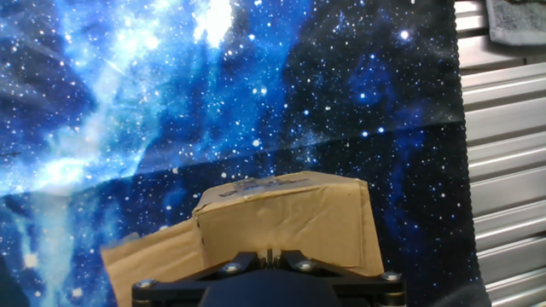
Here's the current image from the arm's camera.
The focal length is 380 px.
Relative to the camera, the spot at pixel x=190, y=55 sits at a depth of 0.36m.
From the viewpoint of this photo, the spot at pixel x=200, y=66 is 0.36m away.
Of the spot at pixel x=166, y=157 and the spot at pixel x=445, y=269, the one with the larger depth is the spot at pixel x=445, y=269.
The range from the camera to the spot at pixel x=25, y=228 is 0.34m.
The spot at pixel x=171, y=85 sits 0.36m from the camera.
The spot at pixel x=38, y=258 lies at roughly 0.34m from the camera.
